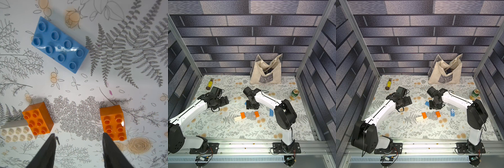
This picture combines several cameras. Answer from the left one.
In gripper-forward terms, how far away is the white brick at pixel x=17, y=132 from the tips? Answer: About 50 mm.
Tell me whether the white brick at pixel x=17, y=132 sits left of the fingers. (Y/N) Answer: Y.
